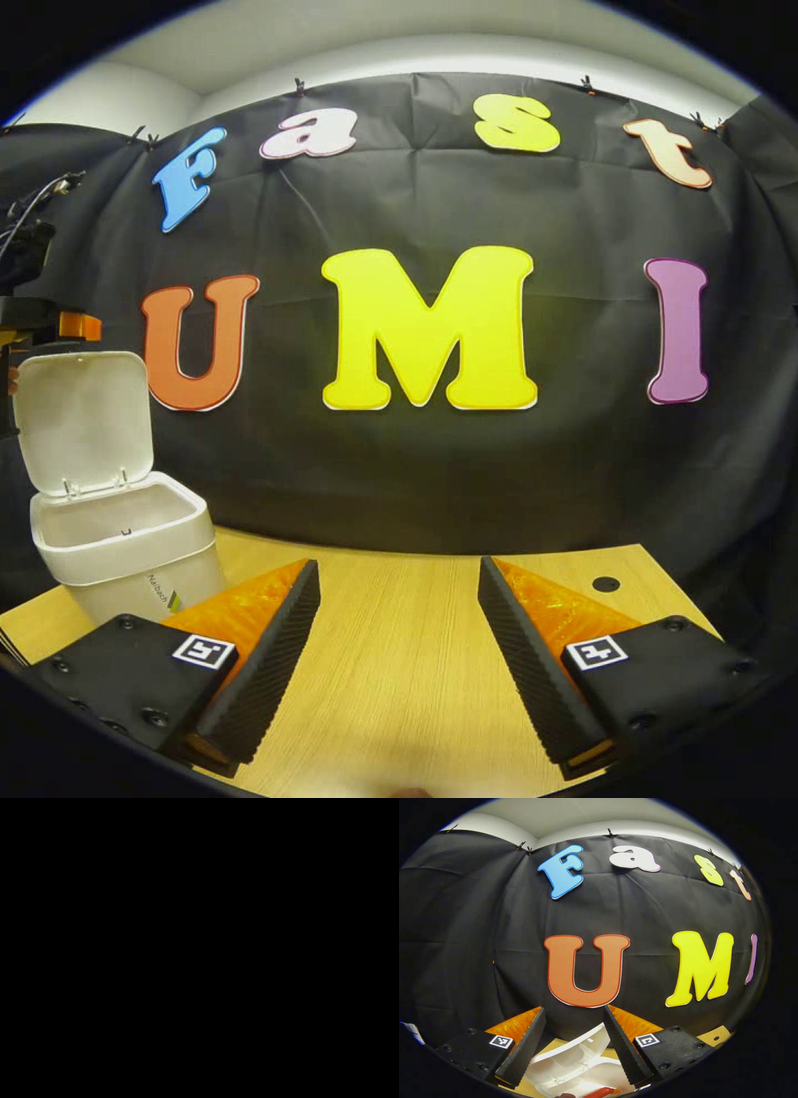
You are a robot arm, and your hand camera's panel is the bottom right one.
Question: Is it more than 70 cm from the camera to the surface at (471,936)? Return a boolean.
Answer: False

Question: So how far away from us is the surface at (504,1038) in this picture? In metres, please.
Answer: About 0.053 m from the camera.

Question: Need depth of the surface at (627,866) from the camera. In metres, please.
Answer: I'd say 0.448 m.

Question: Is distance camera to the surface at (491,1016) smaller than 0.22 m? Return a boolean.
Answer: False

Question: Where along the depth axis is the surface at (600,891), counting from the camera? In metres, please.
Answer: Its depth is about 0.451 m.

